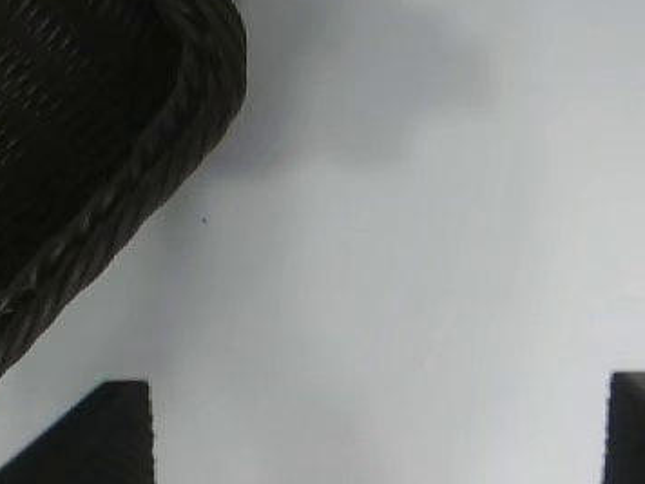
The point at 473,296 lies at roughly 12.1 inches from the camera.
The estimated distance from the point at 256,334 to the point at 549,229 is 4.1 inches.
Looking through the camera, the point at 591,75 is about 11.8 inches away.
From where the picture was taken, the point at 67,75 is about 13.1 inches away.
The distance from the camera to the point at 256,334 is 12.6 inches.
